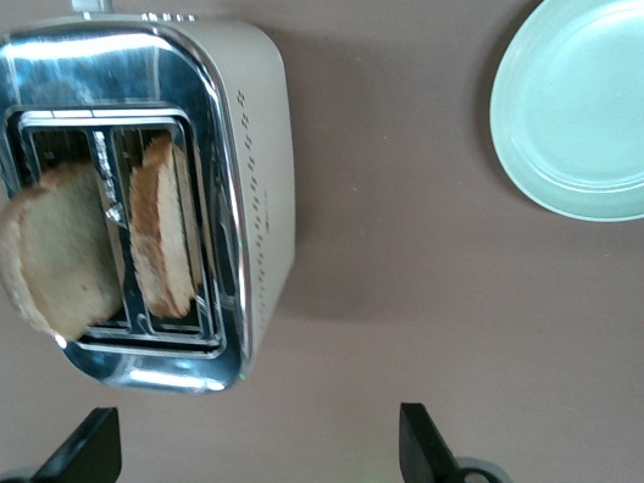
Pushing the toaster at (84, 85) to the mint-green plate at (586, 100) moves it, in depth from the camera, farther
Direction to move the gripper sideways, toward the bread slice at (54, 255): left.
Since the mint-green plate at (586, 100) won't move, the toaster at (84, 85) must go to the right in the image to meet it.
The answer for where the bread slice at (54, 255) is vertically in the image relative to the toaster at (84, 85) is down.
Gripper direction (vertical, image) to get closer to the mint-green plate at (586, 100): up.
